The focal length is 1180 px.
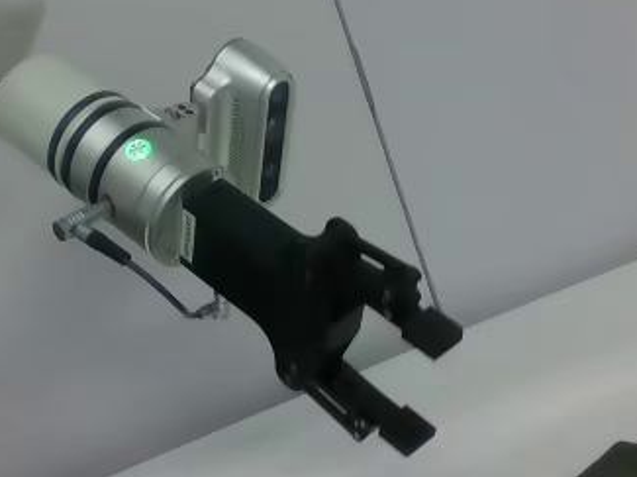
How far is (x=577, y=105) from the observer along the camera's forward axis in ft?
3.18

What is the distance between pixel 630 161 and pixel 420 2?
21.6cm

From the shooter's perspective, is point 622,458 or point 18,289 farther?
point 18,289

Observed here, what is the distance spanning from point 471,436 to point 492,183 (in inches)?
11.93

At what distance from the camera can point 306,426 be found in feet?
2.67

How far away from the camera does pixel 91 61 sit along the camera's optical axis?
2.801 feet

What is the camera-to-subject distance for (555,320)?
87.2 centimetres

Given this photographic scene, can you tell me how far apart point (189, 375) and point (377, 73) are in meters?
0.27

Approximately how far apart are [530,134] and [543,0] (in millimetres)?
106

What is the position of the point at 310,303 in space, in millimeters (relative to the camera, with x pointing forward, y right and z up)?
(548, -4, -30)

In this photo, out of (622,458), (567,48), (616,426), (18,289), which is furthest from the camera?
(567,48)

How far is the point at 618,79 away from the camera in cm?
97.9

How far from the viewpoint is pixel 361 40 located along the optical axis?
917 mm

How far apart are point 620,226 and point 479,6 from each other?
211mm

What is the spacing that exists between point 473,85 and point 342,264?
431mm

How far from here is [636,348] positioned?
757mm

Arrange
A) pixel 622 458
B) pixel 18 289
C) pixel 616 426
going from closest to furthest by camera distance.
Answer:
1. pixel 622 458
2. pixel 616 426
3. pixel 18 289

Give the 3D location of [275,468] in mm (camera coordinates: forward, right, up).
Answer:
(751, -27, -144)

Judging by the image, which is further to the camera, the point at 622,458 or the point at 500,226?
the point at 500,226

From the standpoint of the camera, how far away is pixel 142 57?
2.838ft

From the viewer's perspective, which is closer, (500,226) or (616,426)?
(616,426)

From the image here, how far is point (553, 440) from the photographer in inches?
25.66

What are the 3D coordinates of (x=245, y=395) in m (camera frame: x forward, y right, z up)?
(0.898, -0.055, -0.118)
